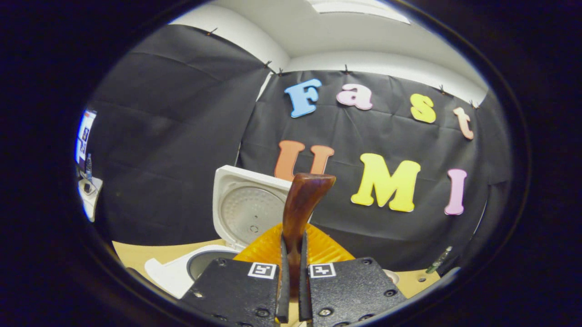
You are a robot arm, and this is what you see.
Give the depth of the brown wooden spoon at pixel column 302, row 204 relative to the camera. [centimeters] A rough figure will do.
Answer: 10
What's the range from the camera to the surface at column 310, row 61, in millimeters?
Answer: 1025
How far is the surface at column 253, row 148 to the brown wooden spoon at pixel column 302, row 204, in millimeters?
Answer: 814
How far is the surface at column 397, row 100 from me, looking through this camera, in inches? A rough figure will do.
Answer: 26
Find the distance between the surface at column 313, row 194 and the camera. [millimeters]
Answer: 97
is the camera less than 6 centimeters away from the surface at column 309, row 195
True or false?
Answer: false
